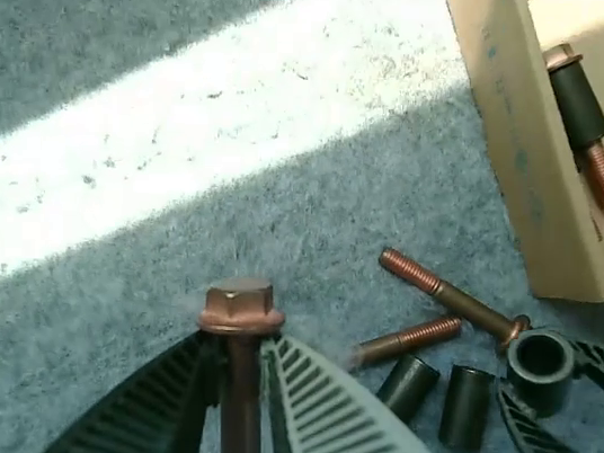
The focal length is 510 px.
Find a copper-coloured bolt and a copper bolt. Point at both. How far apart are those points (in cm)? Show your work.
Copper-coloured bolt: pixel (240, 313), depth ≈ 11.8 cm
Copper bolt: pixel (428, 334), depth ≈ 22.7 cm
Offset in the image plane ≈ 8.3 cm
Depth offset = 22.7 - 11.8 = 10.9 cm
Total distance = √(offset in the image plane² + depth offset²) = √(8.3² + 10.9²) = 13.7 cm
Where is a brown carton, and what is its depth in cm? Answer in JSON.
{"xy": [568, 238], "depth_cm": 19.2}
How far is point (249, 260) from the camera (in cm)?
23.9
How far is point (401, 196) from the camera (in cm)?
23.6
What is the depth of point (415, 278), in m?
0.23
